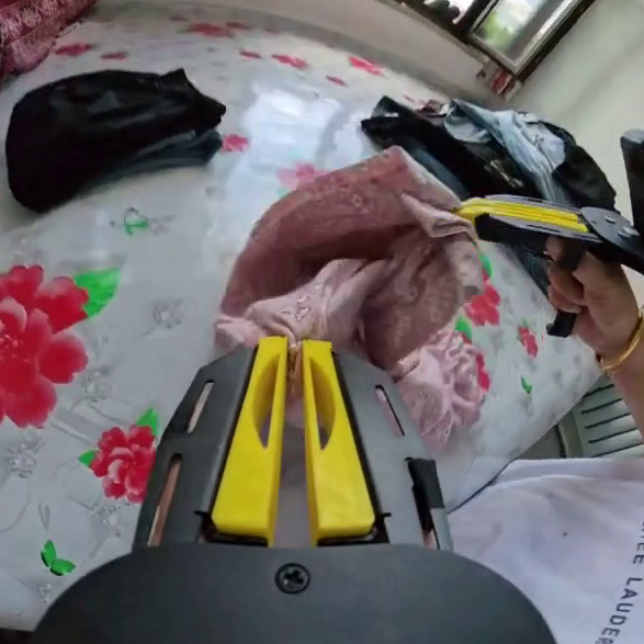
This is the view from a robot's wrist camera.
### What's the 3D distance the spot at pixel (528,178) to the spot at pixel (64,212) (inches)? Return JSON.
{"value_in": 41.2}

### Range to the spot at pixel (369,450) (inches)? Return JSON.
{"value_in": 3.0}

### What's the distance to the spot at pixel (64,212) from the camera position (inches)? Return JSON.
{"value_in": 12.0}

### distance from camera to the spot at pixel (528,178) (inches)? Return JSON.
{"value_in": 28.2}

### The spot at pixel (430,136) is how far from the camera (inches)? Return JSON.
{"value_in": 28.2}

